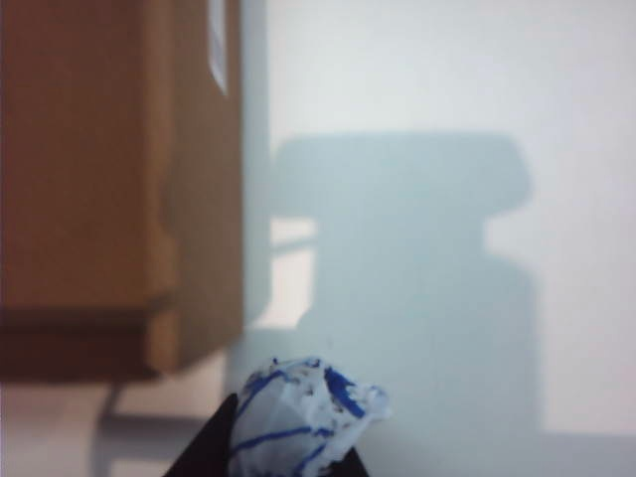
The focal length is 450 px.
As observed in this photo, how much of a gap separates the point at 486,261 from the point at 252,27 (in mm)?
107

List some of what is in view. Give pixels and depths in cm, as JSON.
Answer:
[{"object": "ball", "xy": [304, 411], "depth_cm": 7.7}, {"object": "box", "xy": [110, 180], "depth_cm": 14.9}]

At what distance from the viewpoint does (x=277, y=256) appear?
0.483ft

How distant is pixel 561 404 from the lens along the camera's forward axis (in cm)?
14.1

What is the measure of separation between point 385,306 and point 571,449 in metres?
0.072

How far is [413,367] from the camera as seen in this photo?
14.4cm

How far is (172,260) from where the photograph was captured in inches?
3.40

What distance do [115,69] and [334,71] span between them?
72 mm

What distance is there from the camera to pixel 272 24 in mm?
148

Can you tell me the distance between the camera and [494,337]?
143 mm

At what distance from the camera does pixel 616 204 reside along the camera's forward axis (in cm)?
14.1

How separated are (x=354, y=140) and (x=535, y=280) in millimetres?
72

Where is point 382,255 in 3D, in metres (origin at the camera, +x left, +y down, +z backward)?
(-0.019, 0.006, -0.145)

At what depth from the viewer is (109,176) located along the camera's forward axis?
149 mm

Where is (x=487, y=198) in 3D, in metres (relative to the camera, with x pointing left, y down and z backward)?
(-0.052, -0.012, -0.143)
